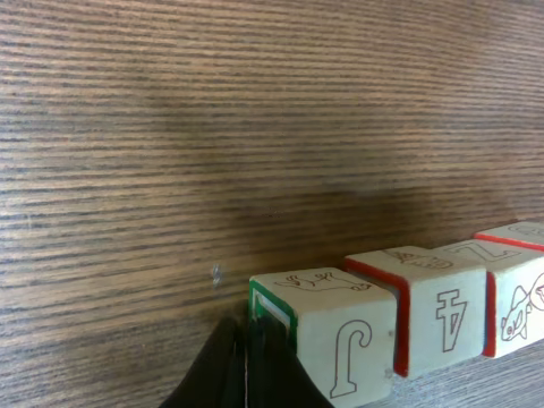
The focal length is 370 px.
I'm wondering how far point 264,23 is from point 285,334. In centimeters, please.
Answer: about 8.6 cm
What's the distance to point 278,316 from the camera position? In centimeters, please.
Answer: about 9.3 cm
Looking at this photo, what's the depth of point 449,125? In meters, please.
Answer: about 0.143 m
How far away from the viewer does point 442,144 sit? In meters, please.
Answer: about 0.142 m
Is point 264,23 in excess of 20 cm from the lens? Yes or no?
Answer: no
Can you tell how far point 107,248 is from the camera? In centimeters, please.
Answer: about 9.4 cm
